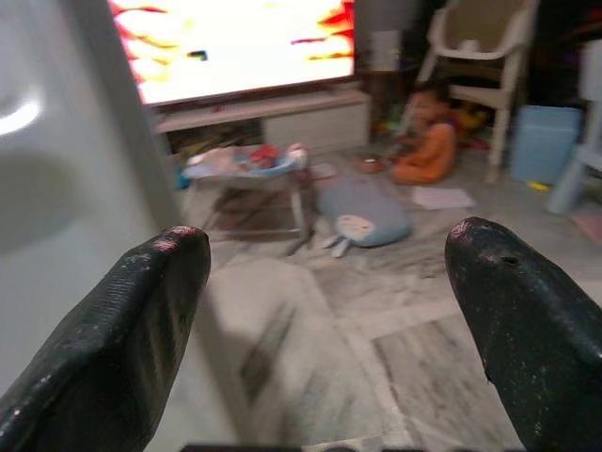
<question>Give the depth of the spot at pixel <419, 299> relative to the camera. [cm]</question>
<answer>The depth is 116.9 centimeters.</answer>
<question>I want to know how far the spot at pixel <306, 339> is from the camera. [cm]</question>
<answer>It's roughly 107.4 centimeters from the lens.</answer>
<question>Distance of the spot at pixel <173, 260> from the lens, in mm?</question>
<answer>I'd estimate 78 millimeters.</answer>
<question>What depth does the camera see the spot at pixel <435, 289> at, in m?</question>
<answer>Looks like 1.199 meters.</answer>
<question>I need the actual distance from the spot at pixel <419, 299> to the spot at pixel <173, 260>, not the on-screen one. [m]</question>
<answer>Approximately 1.175 meters.</answer>
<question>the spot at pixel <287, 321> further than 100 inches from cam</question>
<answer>No</answer>
